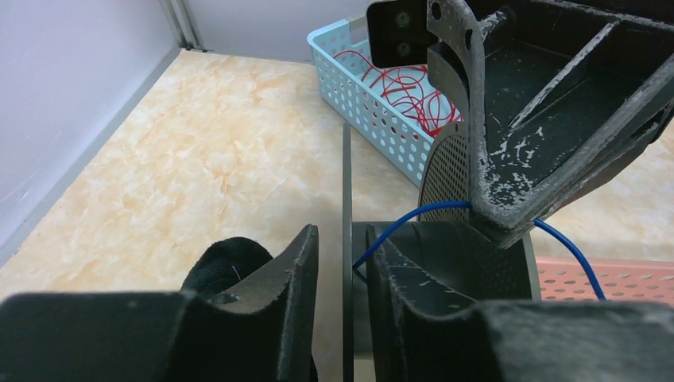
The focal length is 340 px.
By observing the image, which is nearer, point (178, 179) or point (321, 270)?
point (321, 270)

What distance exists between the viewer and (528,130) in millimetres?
105

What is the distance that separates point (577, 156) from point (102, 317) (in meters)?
0.108

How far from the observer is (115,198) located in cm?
37.6

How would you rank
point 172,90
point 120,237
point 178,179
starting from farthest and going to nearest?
point 172,90 > point 178,179 > point 120,237

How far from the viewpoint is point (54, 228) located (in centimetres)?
35.5

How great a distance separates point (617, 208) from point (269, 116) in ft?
1.357

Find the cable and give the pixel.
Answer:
(413,215)

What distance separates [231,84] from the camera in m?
0.490

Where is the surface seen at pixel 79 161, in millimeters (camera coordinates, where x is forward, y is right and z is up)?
(417, -324, 37)

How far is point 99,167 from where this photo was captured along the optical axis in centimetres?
40.2

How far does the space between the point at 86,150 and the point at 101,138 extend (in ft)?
0.076

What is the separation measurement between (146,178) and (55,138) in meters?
0.123

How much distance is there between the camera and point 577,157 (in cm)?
9.3

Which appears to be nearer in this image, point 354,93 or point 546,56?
point 546,56

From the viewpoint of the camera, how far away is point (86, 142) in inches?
17.07

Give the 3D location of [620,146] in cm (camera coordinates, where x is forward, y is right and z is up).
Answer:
(10.6, 8.6, 1.4)

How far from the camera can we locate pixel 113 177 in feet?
1.289
